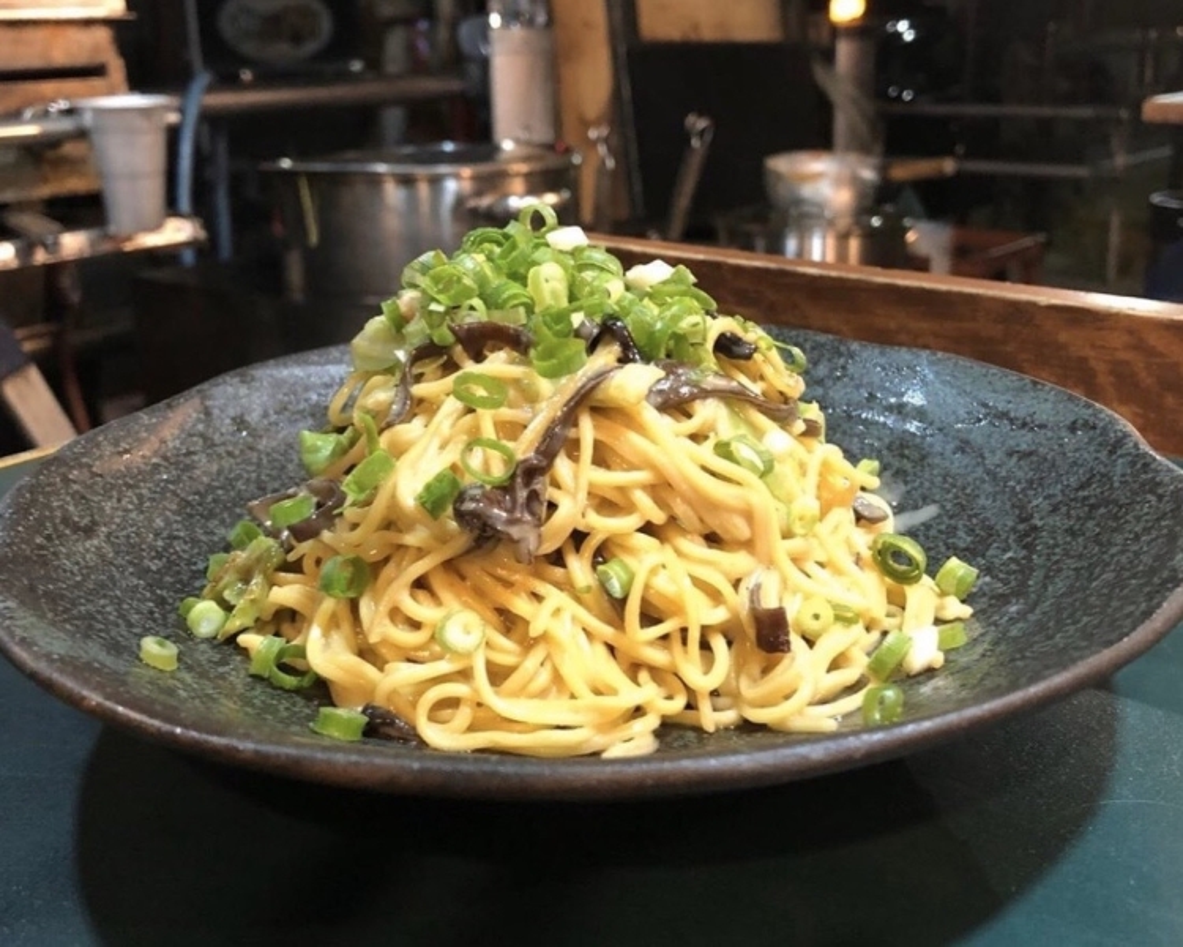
Estimate the physical length of the metal pot lid from the picture. Tell me briefly. Approximately 0.30 meters.
Would a ruler show the hanging utensil near (690,172) as wider than 0.047 meters? No.
Please tell me the depth of the hanging utensil near (690,172) as seen from the camera. Answer in a sentence. It's about 2.06 meters away.
